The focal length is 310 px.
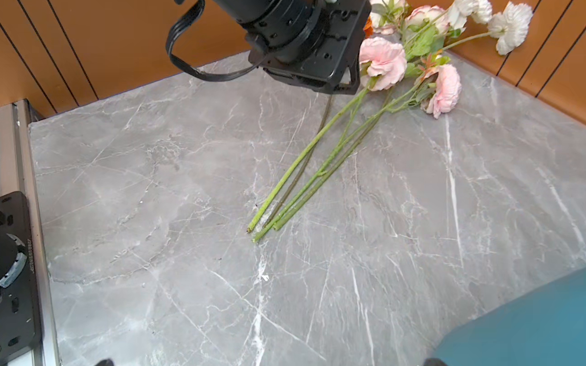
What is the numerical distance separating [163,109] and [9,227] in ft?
0.826

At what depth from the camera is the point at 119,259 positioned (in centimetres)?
31.7

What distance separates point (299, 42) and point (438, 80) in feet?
0.996

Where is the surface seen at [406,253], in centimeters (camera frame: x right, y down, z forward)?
(12.1, 7.3, 33.8)

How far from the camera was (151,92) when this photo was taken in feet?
1.660

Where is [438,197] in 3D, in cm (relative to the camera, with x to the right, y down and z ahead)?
(17.6, 1.8, 39.0)

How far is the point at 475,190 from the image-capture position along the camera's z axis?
400mm

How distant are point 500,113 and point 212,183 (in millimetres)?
444

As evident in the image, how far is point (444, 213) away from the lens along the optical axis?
0.376 meters

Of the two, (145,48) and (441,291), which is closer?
(441,291)

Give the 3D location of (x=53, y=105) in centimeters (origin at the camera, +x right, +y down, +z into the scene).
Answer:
(-43.0, -12.9, 52.0)

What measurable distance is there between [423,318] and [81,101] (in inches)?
24.73

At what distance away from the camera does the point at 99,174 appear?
392 mm

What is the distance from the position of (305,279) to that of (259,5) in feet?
0.763

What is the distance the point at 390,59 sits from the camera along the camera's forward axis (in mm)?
456

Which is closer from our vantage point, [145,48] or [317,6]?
[317,6]

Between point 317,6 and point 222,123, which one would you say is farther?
point 222,123

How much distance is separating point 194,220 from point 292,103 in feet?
0.810

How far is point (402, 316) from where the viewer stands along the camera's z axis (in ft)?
0.971

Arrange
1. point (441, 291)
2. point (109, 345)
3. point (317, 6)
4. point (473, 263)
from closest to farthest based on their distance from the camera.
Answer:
point (317, 6) < point (109, 345) < point (441, 291) < point (473, 263)

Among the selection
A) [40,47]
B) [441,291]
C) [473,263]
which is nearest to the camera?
[441,291]

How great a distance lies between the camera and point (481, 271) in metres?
0.330

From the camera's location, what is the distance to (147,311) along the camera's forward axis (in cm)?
28.4
